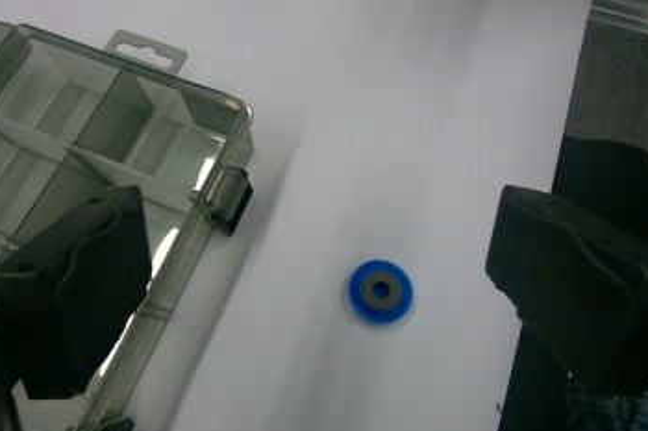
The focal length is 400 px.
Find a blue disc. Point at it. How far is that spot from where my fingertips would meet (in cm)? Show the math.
Where the fingertips would meet: pixel (310, 204), depth: about 10.8 cm
Blue disc: pixel (380, 285), depth: about 18.6 cm
Ahead = object depth - fingertip depth = 18.6 - 10.8 = 7.8 cm
Right of the fingertips: about 3.6 cm
Down from the fingertips: about 3.4 cm
Total distance = sqrt(ahead^2 + right^2 + down^2) = sqrt(7.8^2 + 3.6^2 + 3.4^2) = 9.2 cm
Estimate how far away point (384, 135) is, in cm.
21.7
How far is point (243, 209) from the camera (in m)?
0.200
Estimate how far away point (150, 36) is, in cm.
24.7
